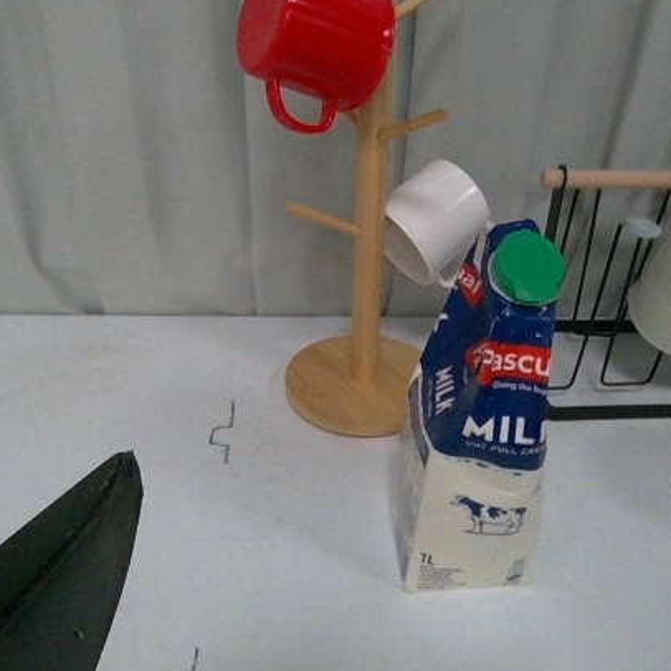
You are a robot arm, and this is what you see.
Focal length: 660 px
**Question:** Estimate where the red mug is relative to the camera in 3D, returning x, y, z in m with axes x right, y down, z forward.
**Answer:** (-0.013, -0.151, 0.350)

